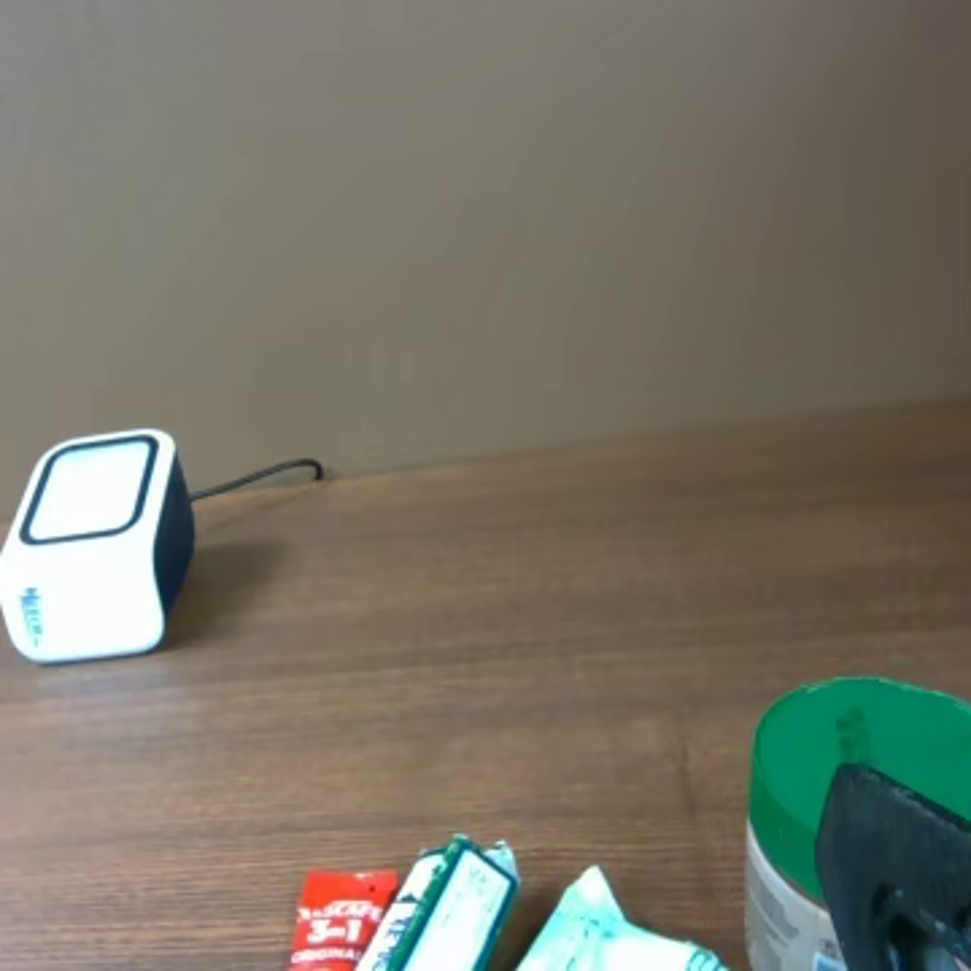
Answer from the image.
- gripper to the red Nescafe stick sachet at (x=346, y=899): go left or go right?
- left
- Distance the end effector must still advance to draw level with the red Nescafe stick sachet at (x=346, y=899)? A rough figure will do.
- around 13 cm
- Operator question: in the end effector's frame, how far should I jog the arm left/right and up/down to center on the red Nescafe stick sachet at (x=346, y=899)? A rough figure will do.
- 2 cm to the left, 17 cm down
